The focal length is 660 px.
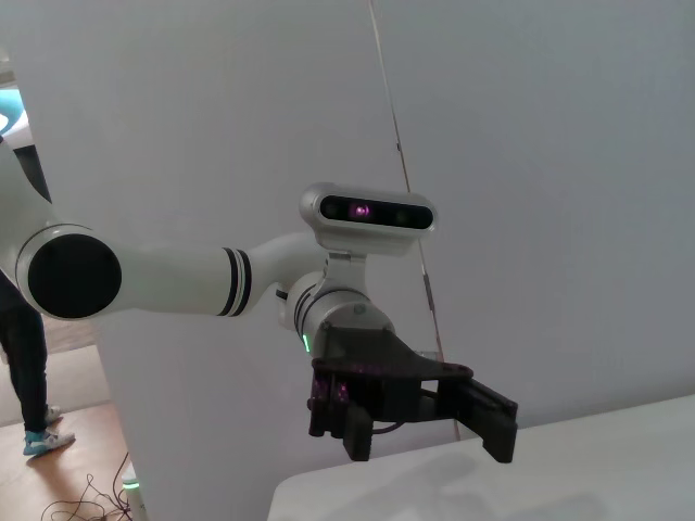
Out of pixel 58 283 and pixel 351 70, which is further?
pixel 351 70

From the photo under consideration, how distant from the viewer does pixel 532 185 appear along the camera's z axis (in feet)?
2.304

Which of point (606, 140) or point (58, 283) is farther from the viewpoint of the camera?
point (606, 140)

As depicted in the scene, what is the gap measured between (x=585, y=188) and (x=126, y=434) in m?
0.567

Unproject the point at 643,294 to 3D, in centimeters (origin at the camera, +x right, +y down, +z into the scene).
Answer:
(31.7, 3.5, 72.9)

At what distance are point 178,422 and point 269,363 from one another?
0.122m

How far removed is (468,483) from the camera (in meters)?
0.660

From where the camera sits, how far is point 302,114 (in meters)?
0.679

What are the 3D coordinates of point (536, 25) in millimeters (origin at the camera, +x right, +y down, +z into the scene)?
(184, -240, 672)

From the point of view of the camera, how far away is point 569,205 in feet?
2.323

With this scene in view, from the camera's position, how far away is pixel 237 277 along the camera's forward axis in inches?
18.75

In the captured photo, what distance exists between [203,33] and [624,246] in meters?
0.496

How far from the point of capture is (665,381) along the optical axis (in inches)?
29.43

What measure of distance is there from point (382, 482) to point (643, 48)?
0.524m

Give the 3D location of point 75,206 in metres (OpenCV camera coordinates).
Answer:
(-0.290, -0.058, 0.688)

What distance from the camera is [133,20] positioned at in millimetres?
659

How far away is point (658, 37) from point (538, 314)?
311 mm

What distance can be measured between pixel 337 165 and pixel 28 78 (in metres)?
0.320

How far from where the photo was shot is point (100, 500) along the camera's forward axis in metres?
2.466

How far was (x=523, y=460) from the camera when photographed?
26.84 inches

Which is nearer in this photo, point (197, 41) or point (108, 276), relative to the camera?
point (108, 276)
